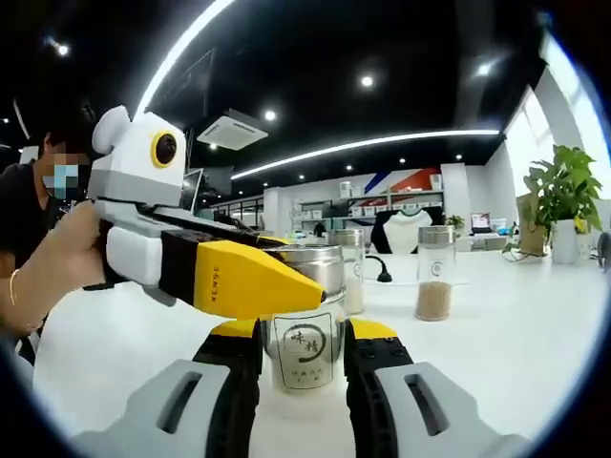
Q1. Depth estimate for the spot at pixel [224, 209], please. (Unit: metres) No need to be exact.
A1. 5.77 metres.

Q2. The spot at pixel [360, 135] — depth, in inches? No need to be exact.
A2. 148 inches.

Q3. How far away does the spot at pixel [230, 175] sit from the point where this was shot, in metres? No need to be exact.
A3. 1.99 metres.

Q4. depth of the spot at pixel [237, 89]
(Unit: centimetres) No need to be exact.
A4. 222 centimetres.

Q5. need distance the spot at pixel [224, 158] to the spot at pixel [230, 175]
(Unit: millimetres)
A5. 2910 millimetres.

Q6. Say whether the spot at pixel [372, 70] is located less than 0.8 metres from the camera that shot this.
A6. No.

